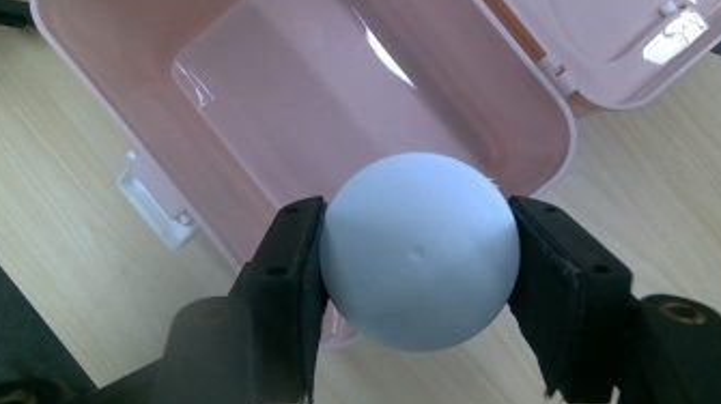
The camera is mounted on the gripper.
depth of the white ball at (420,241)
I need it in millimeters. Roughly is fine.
85 mm.
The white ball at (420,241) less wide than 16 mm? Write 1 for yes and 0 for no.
0
